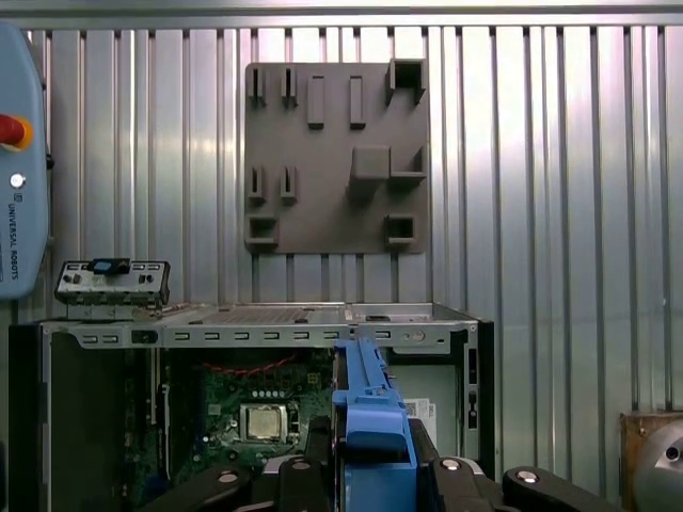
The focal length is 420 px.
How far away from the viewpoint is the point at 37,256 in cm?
43.7

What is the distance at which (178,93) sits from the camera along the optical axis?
48.4 cm

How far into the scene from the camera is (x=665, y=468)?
1.458 feet

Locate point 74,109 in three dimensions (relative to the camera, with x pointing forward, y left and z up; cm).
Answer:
(48.3, 31.0, 17.6)

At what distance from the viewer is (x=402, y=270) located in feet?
1.589

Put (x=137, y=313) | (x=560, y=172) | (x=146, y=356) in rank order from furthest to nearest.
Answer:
(x=560, y=172)
(x=146, y=356)
(x=137, y=313)

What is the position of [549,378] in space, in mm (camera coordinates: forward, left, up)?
(487, -241, -136)

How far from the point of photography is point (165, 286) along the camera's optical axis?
35.5 centimetres

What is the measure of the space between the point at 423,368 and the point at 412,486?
0.698 feet

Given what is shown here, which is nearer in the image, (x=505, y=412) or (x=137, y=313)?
(x=137, y=313)

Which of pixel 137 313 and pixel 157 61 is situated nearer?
pixel 137 313

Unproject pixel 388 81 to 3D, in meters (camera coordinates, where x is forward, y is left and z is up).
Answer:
(0.452, -0.051, 0.193)

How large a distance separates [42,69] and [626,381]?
770mm

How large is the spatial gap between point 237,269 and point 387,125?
0.777 feet

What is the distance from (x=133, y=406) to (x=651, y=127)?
26.62 inches

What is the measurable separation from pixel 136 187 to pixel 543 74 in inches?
19.41

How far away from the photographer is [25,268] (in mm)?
436

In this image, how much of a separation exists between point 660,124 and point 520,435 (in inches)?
15.87

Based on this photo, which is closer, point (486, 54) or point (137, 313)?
point (137, 313)

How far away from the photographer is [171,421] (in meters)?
0.395

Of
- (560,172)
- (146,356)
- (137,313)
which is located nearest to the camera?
(137,313)

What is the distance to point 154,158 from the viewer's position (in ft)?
1.584

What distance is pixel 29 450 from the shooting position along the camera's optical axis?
1.009 feet
